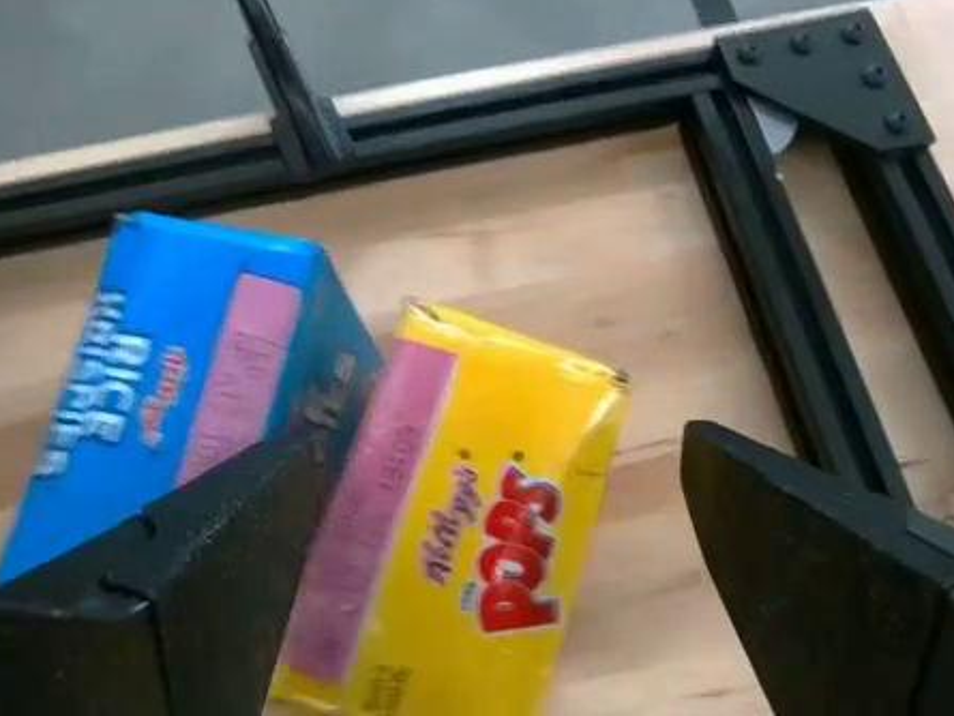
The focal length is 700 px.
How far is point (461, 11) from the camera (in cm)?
138.4
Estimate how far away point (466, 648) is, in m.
0.12
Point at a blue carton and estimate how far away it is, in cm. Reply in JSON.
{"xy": [224, 354], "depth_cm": 12.0}
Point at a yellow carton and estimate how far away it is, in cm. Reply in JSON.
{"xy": [434, 605], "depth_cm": 11.8}
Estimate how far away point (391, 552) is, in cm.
12.0
